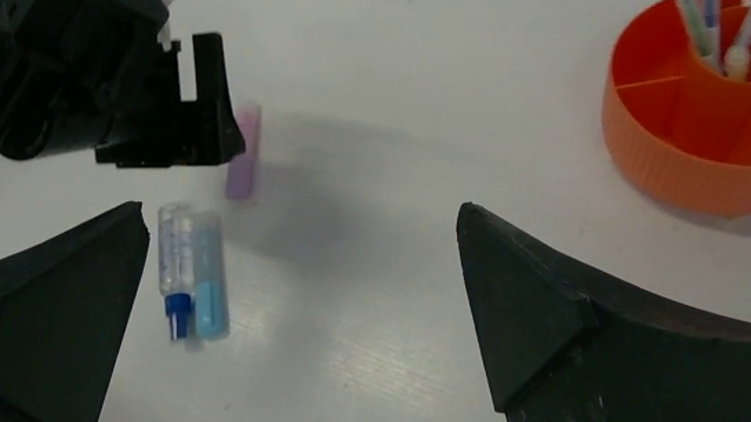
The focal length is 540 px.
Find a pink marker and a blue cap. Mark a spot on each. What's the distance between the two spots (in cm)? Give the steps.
Pink marker: at (240, 174), depth ≈ 52.7 cm
Blue cap: at (178, 305), depth ≈ 46.7 cm
Gap across the image ≈ 11.9 cm
Depth gap = 52.7 - 46.7 = 6.0 cm
Total distance = √(gap across the image² + depth gap²) = √(11.9² + 6.0²) = 13.3 cm
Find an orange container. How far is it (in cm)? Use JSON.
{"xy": [675, 116], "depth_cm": 38.0}
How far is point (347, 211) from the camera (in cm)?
48.7
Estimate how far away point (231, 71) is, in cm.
62.2
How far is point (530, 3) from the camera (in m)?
0.540
